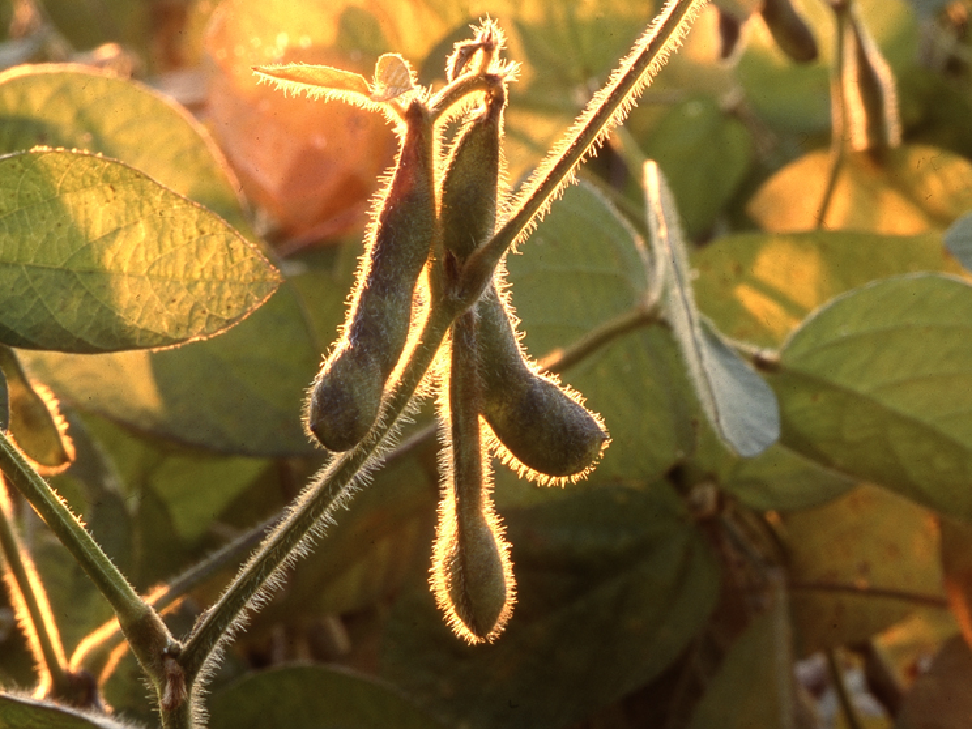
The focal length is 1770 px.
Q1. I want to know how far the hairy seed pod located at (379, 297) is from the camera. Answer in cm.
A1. The hairy seed pod located at (379, 297) sits about 21.9 centimetres away.

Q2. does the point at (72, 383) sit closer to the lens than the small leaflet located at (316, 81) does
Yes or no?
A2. No

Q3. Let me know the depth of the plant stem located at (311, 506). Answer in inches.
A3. Approximately 9.2 inches.

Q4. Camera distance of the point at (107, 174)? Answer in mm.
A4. Looks like 244 millimetres.

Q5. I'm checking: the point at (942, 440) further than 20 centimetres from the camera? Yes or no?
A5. Yes

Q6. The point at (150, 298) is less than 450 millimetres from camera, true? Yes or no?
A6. Yes

